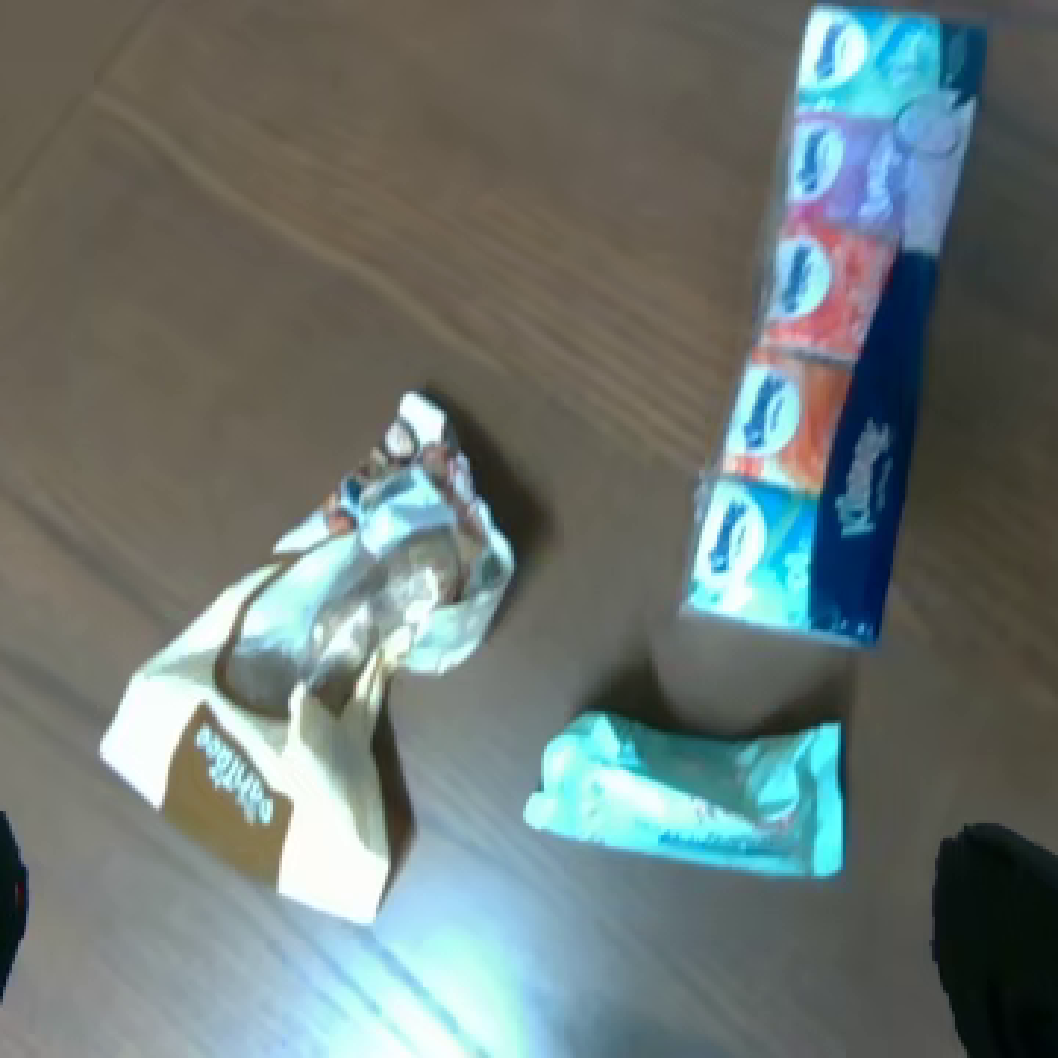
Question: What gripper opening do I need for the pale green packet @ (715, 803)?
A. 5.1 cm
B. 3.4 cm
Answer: A

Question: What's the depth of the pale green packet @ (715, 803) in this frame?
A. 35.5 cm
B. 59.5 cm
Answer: A

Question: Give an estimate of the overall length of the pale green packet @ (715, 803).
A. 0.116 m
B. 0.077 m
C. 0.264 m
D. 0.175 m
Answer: A

